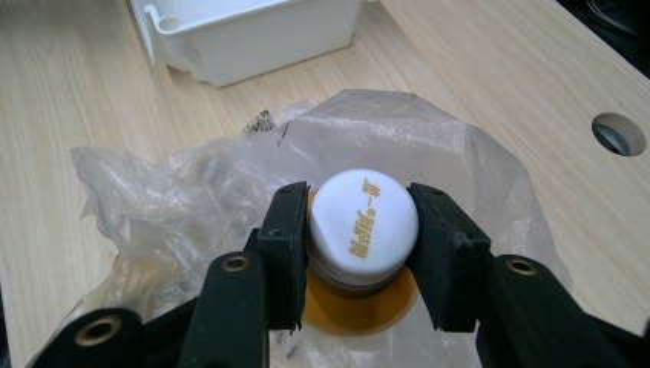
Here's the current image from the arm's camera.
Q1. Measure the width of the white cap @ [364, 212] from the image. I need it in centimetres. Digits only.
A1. 2.8

